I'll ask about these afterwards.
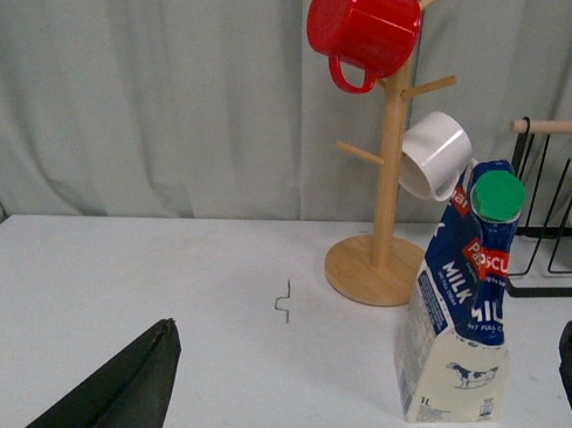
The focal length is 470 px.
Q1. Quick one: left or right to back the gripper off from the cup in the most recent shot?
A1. Left

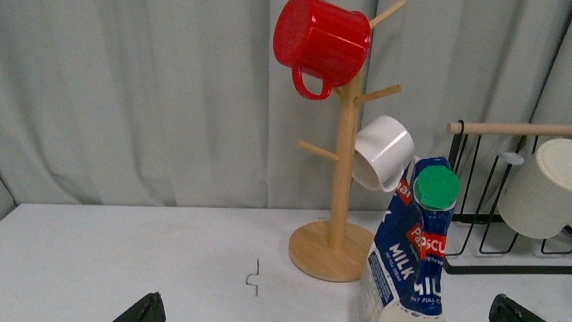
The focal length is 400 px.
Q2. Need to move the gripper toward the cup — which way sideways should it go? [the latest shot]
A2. Right

